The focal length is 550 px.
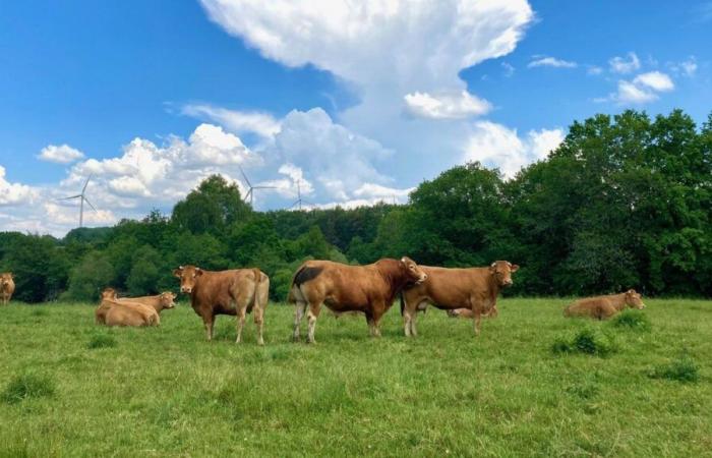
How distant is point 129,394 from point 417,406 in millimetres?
4265

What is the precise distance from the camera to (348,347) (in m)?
12.6

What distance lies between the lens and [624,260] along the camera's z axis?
144ft

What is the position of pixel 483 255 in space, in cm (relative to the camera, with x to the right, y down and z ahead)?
(1370, 289, 5934)

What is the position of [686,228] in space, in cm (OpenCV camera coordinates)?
(2590, -4, 4341)

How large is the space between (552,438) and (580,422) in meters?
0.76

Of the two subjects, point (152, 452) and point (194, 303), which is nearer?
point (152, 452)

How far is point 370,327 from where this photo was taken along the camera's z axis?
1476 centimetres

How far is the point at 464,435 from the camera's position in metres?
6.03

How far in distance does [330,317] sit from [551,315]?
8.69 meters

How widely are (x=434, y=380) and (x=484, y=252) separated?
52.3m

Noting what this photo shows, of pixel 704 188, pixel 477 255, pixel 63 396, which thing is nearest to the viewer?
pixel 63 396

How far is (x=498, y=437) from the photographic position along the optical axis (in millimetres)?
6043

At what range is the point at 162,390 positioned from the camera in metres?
8.27

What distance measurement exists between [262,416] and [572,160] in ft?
156

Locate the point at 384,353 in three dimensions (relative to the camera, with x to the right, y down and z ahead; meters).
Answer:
(0.60, 2.58, 11.45)

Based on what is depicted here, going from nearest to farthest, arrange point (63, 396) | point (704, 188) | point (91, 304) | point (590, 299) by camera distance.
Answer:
point (63, 396)
point (590, 299)
point (91, 304)
point (704, 188)

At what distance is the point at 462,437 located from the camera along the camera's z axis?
234 inches

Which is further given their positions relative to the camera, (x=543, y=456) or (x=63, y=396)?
(x=63, y=396)

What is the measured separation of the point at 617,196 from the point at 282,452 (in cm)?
4702

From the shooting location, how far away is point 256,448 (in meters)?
5.92

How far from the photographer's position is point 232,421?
6840 millimetres

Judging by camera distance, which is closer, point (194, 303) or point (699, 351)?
point (699, 351)
